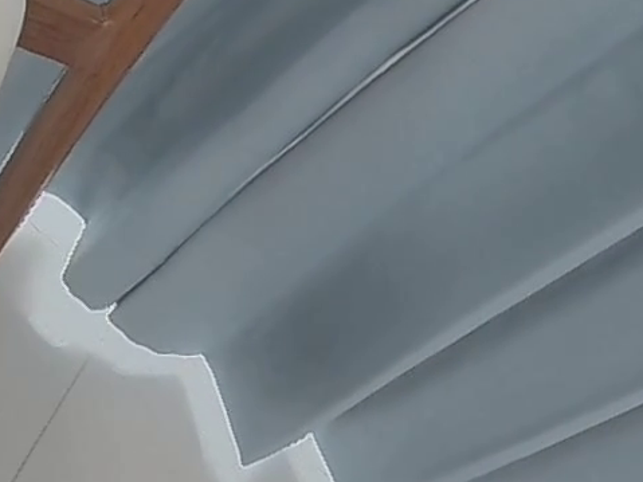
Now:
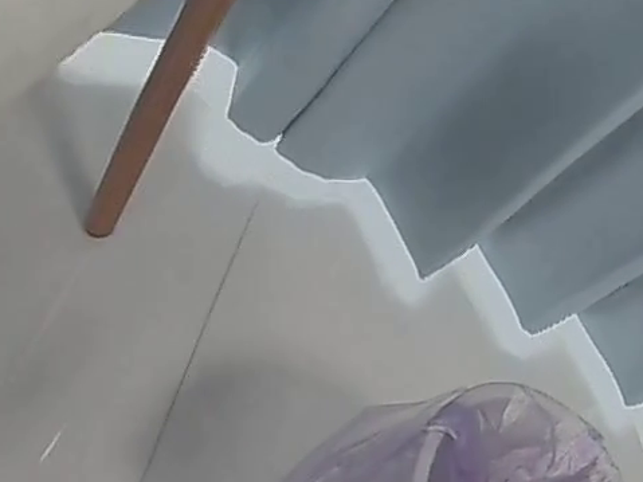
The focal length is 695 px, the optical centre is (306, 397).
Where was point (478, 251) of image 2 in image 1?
[311, 441]
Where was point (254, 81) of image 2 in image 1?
[93, 246]
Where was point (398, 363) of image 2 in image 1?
out of view
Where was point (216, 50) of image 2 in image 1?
[53, 211]
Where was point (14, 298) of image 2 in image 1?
out of view
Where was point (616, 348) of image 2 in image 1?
out of view
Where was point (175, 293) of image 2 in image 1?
out of view
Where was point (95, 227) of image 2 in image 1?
out of view
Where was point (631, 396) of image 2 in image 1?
out of view
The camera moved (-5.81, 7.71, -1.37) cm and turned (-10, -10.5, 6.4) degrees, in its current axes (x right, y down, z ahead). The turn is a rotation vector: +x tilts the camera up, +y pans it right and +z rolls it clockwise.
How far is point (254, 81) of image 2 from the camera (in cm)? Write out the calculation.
Same point in image 1: (93, 246)
Lens distortion: too large to triangulate
Estimated depth ≈ 66.1 cm
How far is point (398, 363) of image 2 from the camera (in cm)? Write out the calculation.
Same point in image 1: out of view, so can't triangulate
Estimated depth ≈ 75.6 cm
